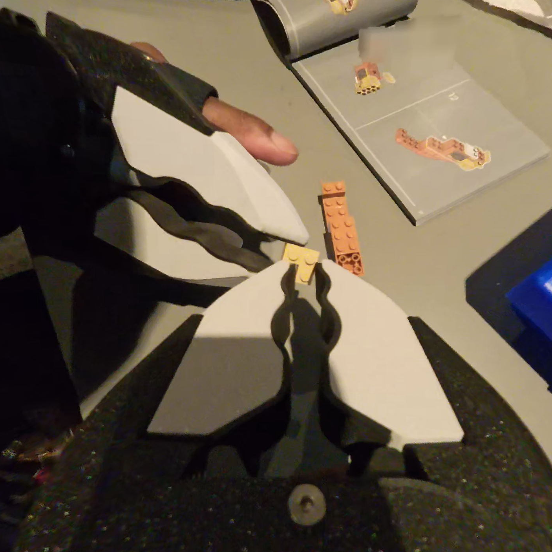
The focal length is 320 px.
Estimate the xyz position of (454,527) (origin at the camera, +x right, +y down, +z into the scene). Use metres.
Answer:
(0.027, 0.038, 0.044)

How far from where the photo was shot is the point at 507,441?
0.058m

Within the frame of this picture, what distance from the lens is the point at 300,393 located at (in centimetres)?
18.1

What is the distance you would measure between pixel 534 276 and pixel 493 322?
5.3 centimetres

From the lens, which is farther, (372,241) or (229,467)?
(372,241)

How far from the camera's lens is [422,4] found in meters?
0.309

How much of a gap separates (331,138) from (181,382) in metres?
0.234

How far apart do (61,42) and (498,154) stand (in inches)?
10.51

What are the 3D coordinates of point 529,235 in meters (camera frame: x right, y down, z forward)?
(0.176, -0.028, 0.204)

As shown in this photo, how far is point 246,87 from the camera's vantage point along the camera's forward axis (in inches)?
11.21

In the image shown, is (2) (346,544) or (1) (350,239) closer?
(2) (346,544)

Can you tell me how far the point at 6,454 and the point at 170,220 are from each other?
15.2cm

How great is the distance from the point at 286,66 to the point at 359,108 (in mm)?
85

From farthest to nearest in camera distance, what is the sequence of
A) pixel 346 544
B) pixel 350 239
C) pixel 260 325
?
pixel 350 239 → pixel 260 325 → pixel 346 544

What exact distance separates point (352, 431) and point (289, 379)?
1.8 cm

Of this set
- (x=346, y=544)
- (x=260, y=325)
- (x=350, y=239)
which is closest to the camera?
(x=346, y=544)

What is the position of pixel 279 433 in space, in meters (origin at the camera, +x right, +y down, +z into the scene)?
(0.001, 0.038, 0.075)

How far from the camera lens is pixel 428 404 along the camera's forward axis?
66 millimetres

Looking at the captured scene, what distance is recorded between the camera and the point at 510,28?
0.285m

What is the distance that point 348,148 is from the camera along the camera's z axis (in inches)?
9.81

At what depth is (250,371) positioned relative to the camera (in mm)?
77

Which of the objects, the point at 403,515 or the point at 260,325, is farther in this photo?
the point at 260,325

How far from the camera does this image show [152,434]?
6.5 cm
